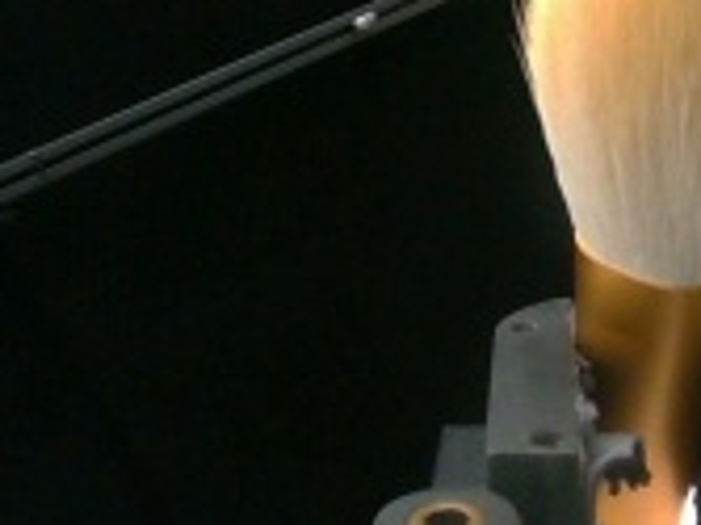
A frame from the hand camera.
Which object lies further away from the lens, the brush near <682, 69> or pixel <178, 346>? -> The farther one is pixel <178, 346>.
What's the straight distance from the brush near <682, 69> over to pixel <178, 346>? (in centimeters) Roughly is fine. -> Roughly 118 cm in a straight line.
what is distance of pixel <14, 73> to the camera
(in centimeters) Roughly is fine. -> The camera is 118 cm from pixel <14, 73>.
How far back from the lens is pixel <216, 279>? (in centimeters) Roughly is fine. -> Around 124 cm.
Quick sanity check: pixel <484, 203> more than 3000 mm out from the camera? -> No
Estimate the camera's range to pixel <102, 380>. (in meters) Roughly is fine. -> Its depth is about 1.20 m.
